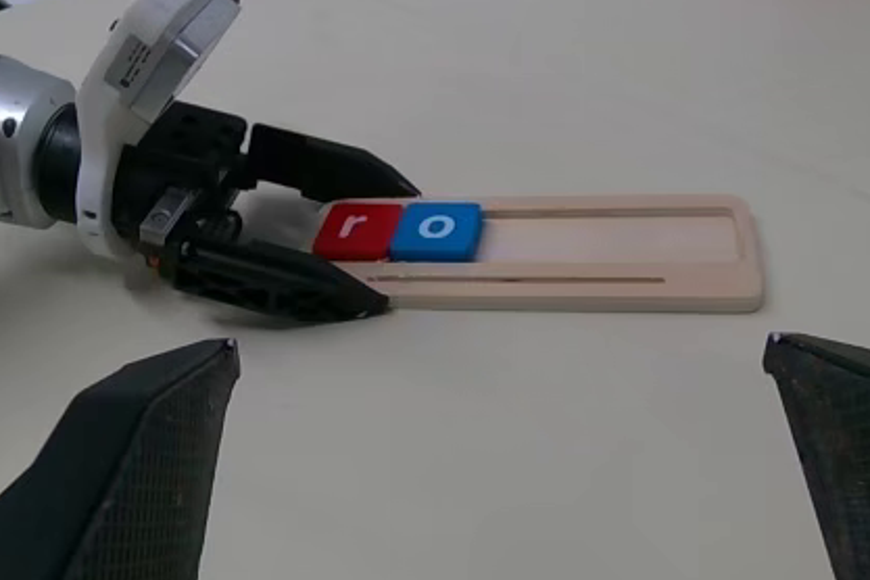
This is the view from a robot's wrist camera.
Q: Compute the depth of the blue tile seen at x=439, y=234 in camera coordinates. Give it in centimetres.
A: 31.5 cm
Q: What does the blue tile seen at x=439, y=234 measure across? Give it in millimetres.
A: 32 mm
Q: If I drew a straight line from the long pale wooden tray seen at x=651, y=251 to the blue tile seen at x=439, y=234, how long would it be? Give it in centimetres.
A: 7.9 cm
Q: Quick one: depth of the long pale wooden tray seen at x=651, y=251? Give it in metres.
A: 0.305 m
